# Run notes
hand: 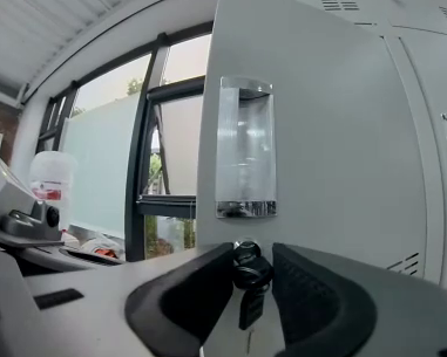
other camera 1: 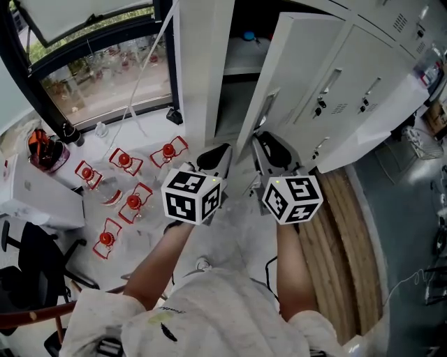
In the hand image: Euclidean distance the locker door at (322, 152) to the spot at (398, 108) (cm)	12.5
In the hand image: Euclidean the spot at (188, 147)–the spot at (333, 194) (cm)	118.6
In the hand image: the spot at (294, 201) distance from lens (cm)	19.3
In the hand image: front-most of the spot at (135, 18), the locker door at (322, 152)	locker door at (322, 152)
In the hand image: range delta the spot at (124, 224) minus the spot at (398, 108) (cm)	118.1
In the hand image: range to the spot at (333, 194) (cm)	17.7
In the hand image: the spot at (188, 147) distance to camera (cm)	127.5
